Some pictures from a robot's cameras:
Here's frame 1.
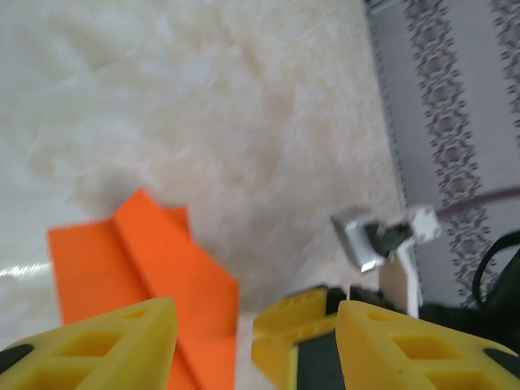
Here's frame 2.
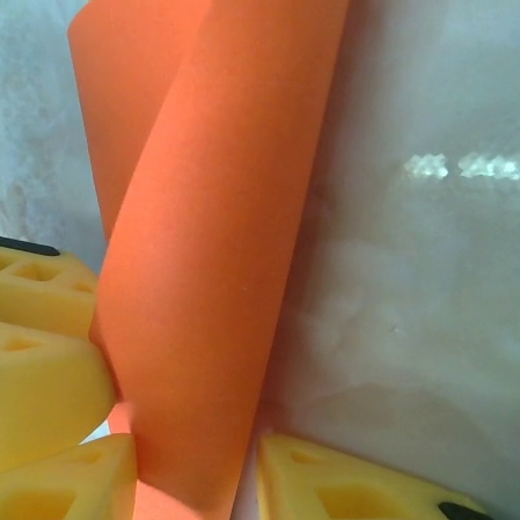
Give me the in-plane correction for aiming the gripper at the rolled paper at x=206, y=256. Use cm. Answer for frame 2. right by 0.1 cm, up by 4.4 cm
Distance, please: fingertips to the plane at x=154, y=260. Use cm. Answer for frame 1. 12.1 cm
